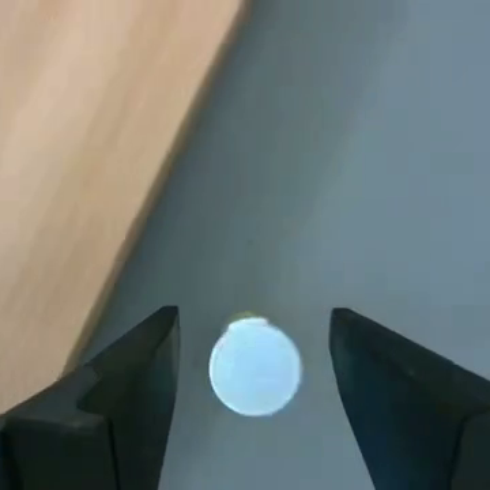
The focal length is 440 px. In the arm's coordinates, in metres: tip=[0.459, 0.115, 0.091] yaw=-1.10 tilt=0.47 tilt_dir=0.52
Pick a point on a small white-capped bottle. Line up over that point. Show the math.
Small white-capped bottle: at (255, 368)
Going straight down, the gripper lands at: (255, 325)
Offset right in the picture: about 0.000 m
Offset up in the picture: about -0.011 m
Picture right, in the arm's axes = (cos(yaw), sin(yaw)) = (cos(-1.10), sin(-1.10)) = (0.454, -0.891)
Picture up, in the arm's axes = (-sin(yaw), cos(yaw)) = (0.891, 0.454)
Move = offset right * picture right + offset up * picture up = 0.000 * (0.454, -0.891) + (-0.011) * (0.891, 0.454) = (-0.010, -0.005) m
Goal = tip + move = (0.459, 0.115) + (-0.010, -0.005) = (0.449, 0.110) m
Distance to move = sqrt((-0.010)^2 + (-0.005)^2) = 0.011 m
Lined up to begin with (within 0.02 m)? 0.011 < 0.02, so yes
